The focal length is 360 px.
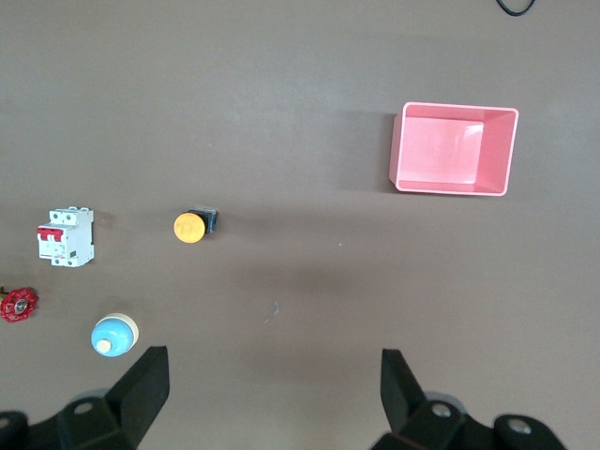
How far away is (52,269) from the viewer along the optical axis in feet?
1.786

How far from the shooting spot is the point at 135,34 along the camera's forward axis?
0.484 metres

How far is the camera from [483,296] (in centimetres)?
56.2

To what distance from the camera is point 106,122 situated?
505 mm

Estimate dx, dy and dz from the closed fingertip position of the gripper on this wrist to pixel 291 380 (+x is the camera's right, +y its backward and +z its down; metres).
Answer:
(-0.008, -0.421, 0.189)

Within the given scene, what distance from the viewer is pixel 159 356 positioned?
5.55 inches

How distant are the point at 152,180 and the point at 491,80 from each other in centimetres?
50.0

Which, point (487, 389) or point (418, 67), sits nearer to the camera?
point (418, 67)

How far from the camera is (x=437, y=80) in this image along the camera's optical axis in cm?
50.1

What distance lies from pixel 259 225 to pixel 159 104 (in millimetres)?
218

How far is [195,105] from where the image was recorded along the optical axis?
503mm

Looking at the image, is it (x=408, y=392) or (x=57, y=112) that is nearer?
(x=408, y=392)

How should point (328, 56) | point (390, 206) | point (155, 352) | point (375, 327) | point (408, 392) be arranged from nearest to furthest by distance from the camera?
point (408, 392)
point (155, 352)
point (328, 56)
point (390, 206)
point (375, 327)

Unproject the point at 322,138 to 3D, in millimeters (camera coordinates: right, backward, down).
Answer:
(28, -514, -125)

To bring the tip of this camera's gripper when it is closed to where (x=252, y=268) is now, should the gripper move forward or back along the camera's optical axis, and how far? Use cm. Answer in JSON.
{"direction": "forward", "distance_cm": 38.5}

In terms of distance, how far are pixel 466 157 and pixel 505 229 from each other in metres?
0.126

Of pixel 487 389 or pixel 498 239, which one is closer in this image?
pixel 498 239

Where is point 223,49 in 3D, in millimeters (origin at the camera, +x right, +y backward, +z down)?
(-107, -490, -241)

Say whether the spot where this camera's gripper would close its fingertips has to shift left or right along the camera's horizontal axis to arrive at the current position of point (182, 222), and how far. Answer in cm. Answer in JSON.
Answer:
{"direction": "left", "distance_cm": 14.0}

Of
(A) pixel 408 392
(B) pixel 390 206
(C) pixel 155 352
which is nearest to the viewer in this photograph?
(A) pixel 408 392

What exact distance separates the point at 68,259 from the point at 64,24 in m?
0.314

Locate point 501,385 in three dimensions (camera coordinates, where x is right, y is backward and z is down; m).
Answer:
(0.327, -0.592, 0.262)

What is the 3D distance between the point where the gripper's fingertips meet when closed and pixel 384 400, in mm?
49

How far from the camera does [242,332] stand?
0.568 metres

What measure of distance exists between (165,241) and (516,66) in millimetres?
559

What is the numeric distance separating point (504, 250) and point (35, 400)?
78.6 cm

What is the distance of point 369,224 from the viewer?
21.19 inches
